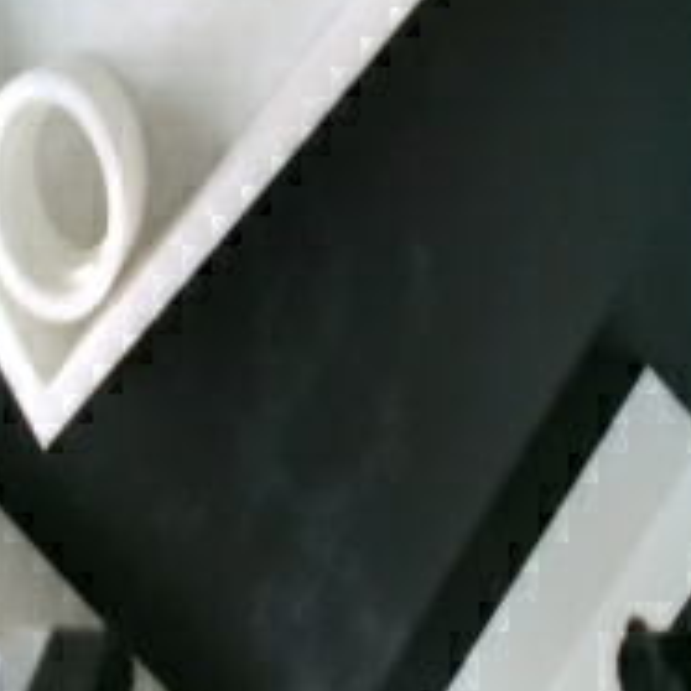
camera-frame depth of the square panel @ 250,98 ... 15.7 cm
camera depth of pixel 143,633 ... 18.8 cm
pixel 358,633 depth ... 19.7 cm
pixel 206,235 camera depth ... 13.6 cm
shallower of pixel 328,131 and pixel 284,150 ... pixel 284,150
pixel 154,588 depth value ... 18.5 cm
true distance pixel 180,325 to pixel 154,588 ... 5.1 cm
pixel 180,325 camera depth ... 16.9 cm
